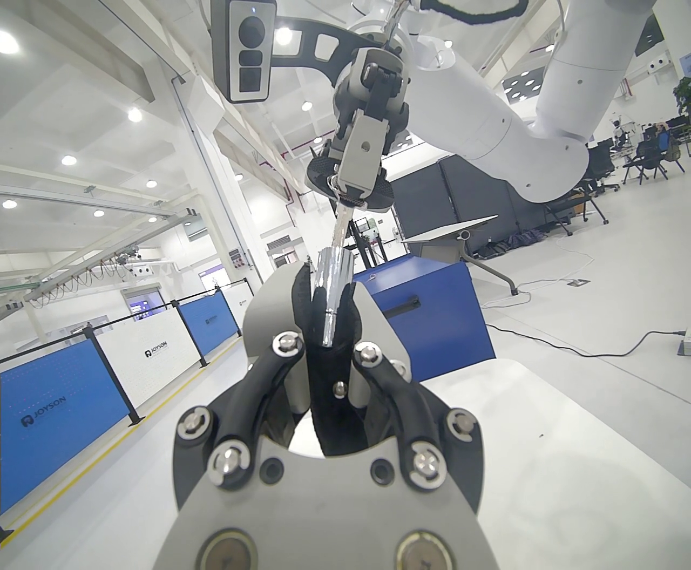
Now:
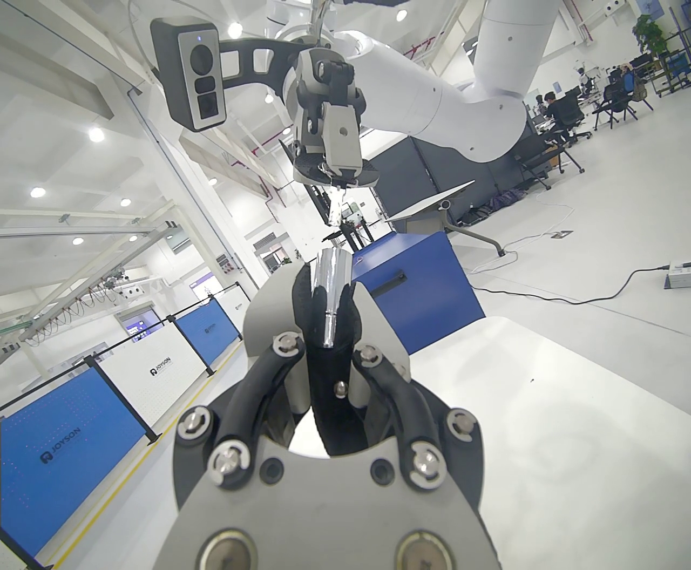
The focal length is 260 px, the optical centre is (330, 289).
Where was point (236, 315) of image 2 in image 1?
[239, 310]
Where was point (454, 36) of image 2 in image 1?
[495, 72]
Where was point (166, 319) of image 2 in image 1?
[170, 304]
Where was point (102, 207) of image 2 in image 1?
[128, 184]
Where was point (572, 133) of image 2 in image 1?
[600, 183]
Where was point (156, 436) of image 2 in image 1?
[139, 418]
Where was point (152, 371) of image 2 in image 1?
[147, 353]
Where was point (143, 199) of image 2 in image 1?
[169, 183]
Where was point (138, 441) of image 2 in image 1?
[120, 421]
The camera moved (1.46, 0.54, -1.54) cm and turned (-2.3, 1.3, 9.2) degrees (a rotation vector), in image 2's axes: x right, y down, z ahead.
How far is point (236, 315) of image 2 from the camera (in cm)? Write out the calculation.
Match in image 1: (239, 310)
Lens distortion: small
Corrected for the turn = (239, 310) rotated by (2.3, -1.3, -9.2) degrees = (236, 314)
Shift in y = 314 - 315 = -1 px, too small to triangulate
Estimated depth ~ 589.8 cm
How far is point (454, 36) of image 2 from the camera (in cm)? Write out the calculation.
Match in image 1: (495, 72)
Lens distortion: too large to triangulate
Estimated depth ~ 554.3 cm
